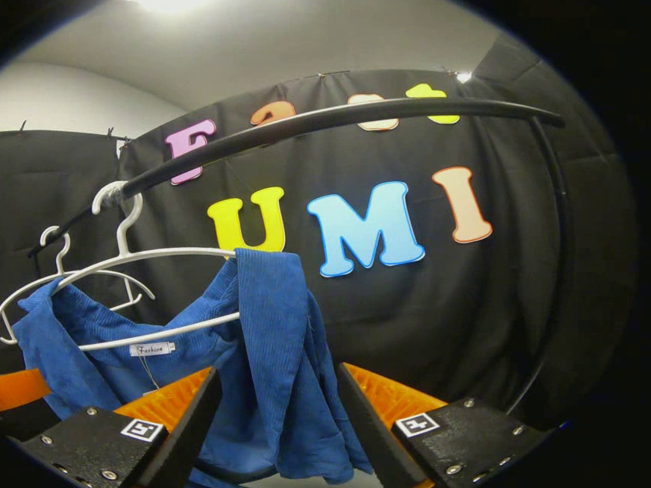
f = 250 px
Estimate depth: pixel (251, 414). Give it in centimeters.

About 22.7 centimeters

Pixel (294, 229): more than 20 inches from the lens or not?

Yes

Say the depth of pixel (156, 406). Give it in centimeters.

About 6.5 centimeters

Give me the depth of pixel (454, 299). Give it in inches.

About 28.6 inches

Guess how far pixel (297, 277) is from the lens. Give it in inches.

About 10.0 inches

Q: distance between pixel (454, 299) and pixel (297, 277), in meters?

About 0.691 meters

